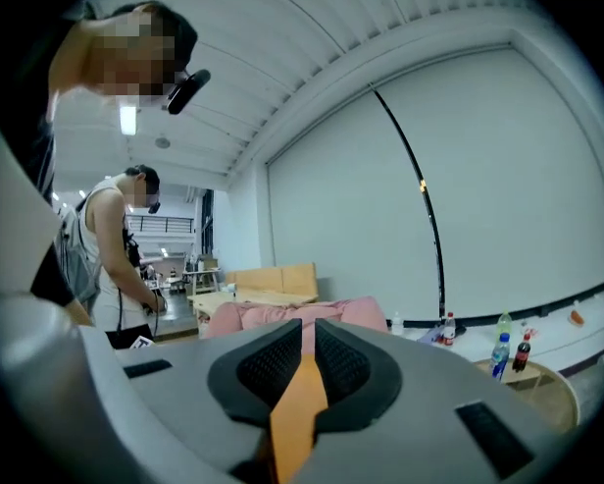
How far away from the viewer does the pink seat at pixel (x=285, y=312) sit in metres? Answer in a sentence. It's about 0.50 m away.
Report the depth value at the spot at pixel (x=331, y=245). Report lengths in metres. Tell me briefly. 1.32 m or so.
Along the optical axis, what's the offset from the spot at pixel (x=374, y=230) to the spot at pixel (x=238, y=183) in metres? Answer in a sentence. My estimate is 1.35 m.
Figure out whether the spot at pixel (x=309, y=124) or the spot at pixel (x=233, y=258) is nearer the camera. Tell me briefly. The spot at pixel (x=309, y=124), by the look of it.
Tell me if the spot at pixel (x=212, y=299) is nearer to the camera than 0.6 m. no
